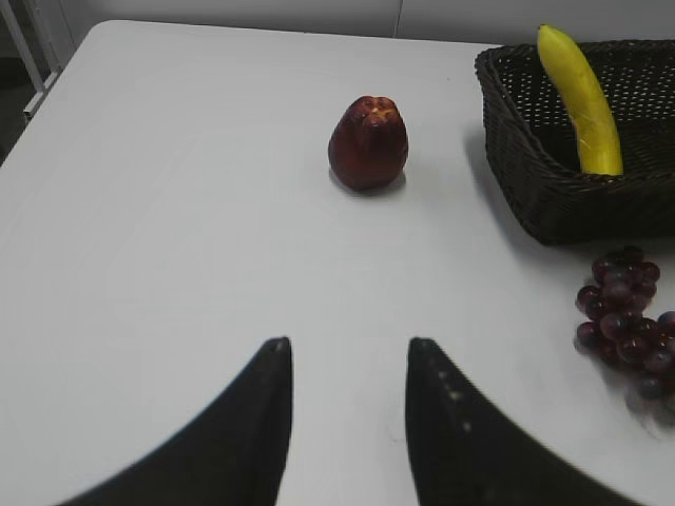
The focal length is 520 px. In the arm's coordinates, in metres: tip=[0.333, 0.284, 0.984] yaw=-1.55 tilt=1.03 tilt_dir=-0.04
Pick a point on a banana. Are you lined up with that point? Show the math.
Banana: pixel (580, 100)
Going straight down, the gripper lands: below the image
Offset right in the image ~ 0.204 m
Offset up in the image ~ 0.302 m
Image right, in the arm's axes = (cos(yaw), sin(yaw)) = (cos(-1.55), sin(-1.55)) = (0.021, -1.000)
Image up, in the arm's axes = (-sin(yaw), cos(yaw)) = (1.000, 0.021)
Move = offset right * image right + offset up * image up = 0.204 * (0.021, -1.000) + 0.302 * (1.000, 0.021) = (0.306, -0.198) m
Goal = tip + move = (0.333, 0.284) + (0.306, -0.198) = (0.639, 0.086) m
Distance to move = sqrt(0.306**2 + (-0.198)**2) = 0.364 m
Lined up (within 0.02 m)? 0.364 >= 0.02, so no
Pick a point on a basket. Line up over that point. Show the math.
Basket: pixel (527, 179)
Going straight down, the gripper lands: below the image
Offset right in the image ~ 0.158 m
Offset up in the image ~ 0.235 m
Image right, in the arm's axes = (cos(yaw), sin(yaw)) = (cos(-1.55), sin(-1.55)) = (0.021, -1.000)
Image up, in the arm's axes = (-sin(yaw), cos(yaw)) = (1.000, 0.021)
Move = offset right * image right + offset up * image up = 0.158 * (0.021, -1.000) + 0.235 * (1.000, 0.021) = (0.238, -0.153) m
Goal = tip + move = (0.333, 0.284) + (0.238, -0.153) = (0.571, 0.131) m
Distance to move = sqrt(0.238**2 + (-0.153)**2) = 0.283 m
Lined up already (within 0.02 m)? 0.283 >= 0.02, so no
